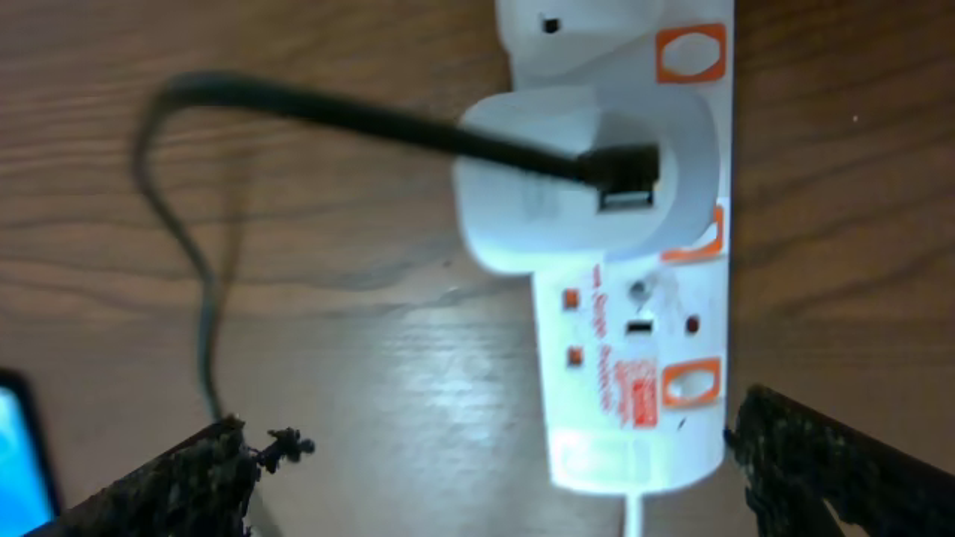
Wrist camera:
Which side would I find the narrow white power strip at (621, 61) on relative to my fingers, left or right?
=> right
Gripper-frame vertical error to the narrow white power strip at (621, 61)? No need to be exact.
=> up 0.07 m
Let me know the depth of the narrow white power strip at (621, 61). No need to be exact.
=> approximately 0.14 m
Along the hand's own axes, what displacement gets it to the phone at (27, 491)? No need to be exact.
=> left 0.28 m, down 0.18 m, forward 0.14 m
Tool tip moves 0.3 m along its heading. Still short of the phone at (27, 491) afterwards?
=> no
